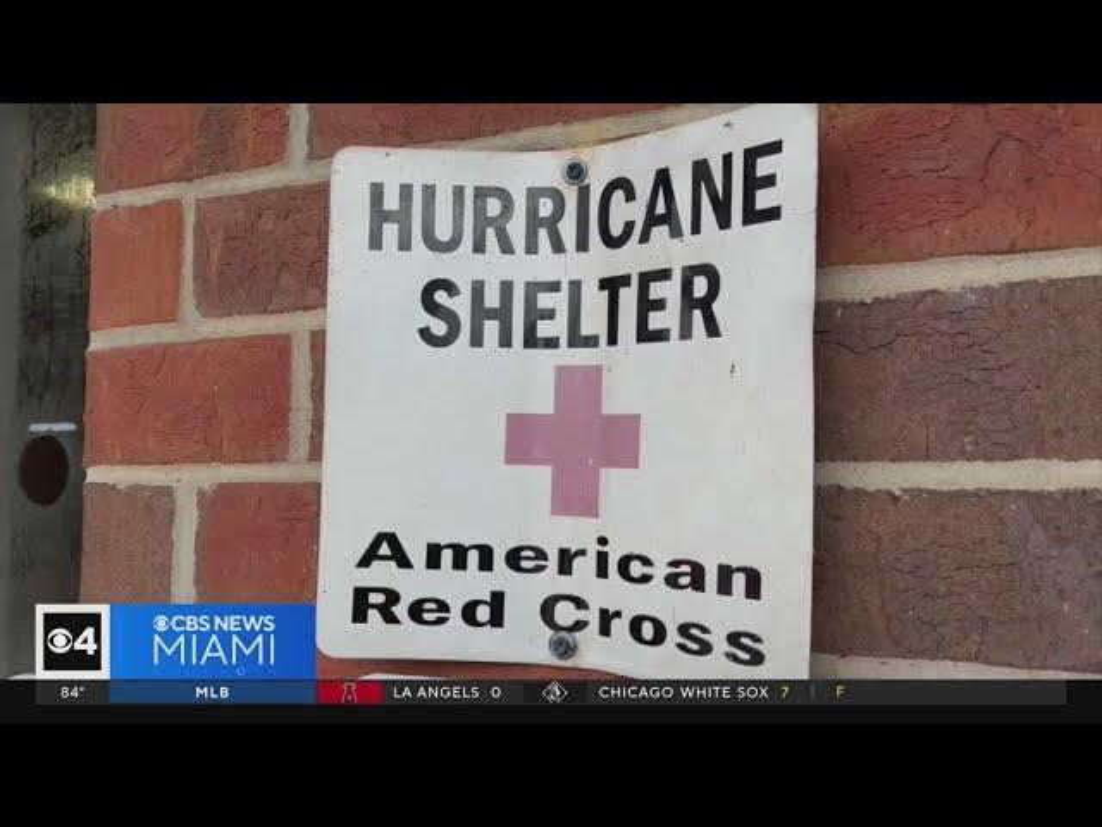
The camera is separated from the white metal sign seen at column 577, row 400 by 0.846 metres.
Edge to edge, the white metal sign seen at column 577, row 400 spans 0.280 metres.
